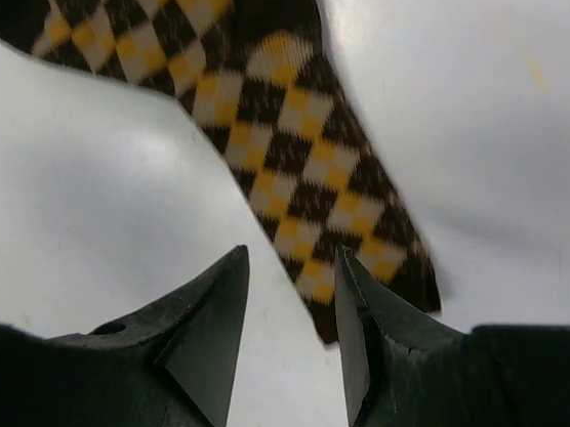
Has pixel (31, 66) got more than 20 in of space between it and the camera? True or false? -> False
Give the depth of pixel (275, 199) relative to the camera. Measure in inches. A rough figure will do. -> 9 in
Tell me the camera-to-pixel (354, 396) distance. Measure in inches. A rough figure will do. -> 4 in
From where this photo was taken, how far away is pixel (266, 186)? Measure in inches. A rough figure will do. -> 9 in
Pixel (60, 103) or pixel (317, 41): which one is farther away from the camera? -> Pixel (60, 103)
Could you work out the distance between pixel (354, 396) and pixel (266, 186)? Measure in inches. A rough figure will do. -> 6 in
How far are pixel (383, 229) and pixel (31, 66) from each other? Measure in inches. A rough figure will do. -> 10 in
